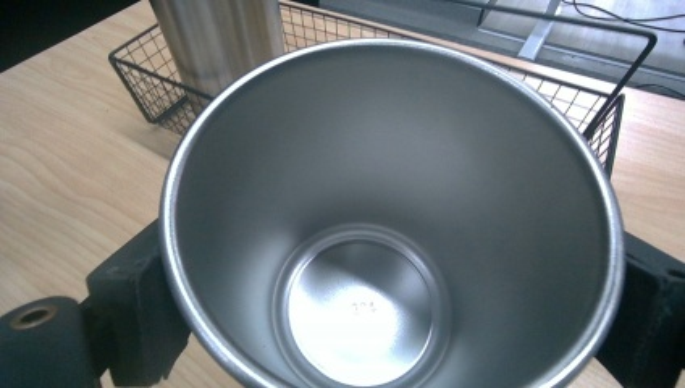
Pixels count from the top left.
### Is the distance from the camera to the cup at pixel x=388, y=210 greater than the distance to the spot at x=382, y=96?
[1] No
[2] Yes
2

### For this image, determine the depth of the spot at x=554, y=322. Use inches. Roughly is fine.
3 inches

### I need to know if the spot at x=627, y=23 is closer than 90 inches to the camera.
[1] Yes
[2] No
1

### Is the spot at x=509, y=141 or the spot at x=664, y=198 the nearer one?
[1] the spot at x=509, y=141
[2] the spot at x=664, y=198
1

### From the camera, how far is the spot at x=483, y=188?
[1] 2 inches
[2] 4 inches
2

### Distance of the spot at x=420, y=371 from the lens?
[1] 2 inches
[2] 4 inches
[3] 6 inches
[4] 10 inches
2

